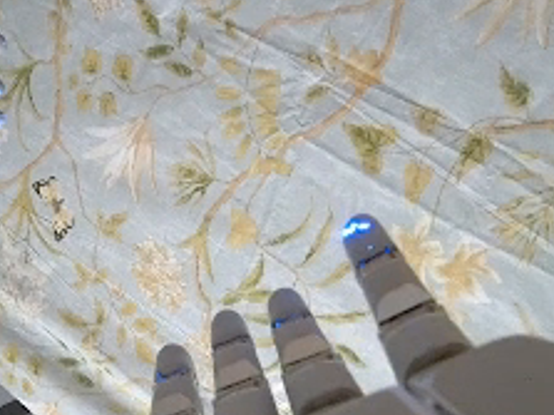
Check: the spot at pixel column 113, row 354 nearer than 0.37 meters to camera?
Nope.
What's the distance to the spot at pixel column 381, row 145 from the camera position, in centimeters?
About 59.7 centimeters.
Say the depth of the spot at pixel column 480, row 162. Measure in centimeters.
Depth: 56.7 centimeters.
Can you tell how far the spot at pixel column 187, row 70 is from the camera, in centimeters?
It's about 66.4 centimeters away.
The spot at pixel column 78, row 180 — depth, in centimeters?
Estimated at 72.7 centimeters.
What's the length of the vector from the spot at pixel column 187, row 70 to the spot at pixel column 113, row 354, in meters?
That's roughly 0.352 meters.
